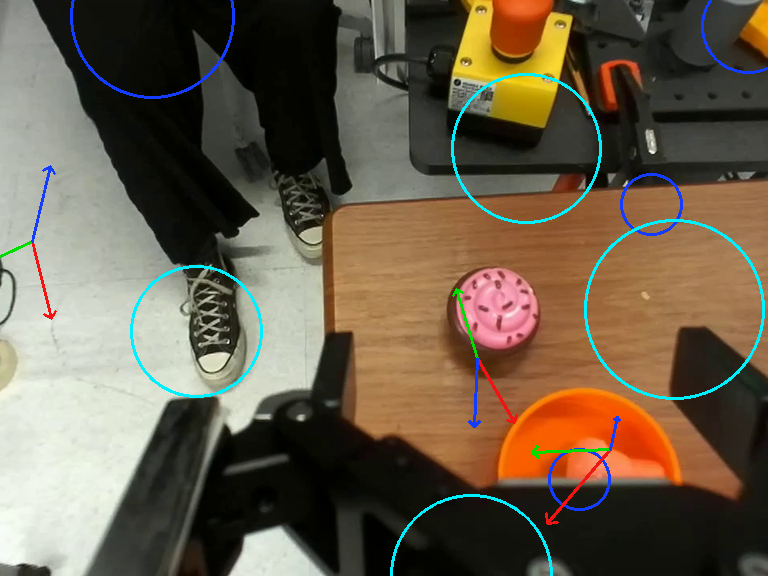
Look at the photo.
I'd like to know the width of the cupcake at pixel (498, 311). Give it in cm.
4.7 cm

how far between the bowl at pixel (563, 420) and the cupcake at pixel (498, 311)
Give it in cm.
7.6 cm

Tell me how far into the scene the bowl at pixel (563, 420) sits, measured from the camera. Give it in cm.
32.4 cm

